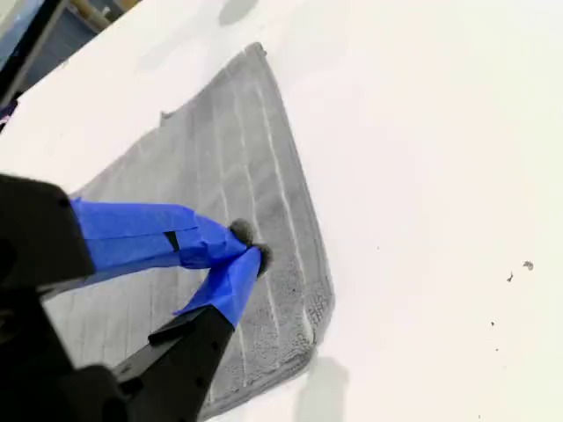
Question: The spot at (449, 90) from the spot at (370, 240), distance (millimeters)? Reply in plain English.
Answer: As the crow flies, the spot at (449, 90) to the spot at (370, 240) is 92 millimeters.

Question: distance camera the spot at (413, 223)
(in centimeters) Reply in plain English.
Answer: The estimated depth of the spot at (413, 223) from the camera is 19.4 centimeters.

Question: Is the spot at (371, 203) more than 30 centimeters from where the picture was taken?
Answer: No.

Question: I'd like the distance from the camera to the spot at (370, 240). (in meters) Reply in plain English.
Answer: Relative to the camera, the spot at (370, 240) sits at a depth of 0.203 meters.

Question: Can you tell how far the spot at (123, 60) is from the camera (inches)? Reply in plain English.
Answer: In camera coordinates, the spot at (123, 60) has a depth of 19.9 inches.

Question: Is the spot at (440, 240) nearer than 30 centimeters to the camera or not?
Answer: Yes.

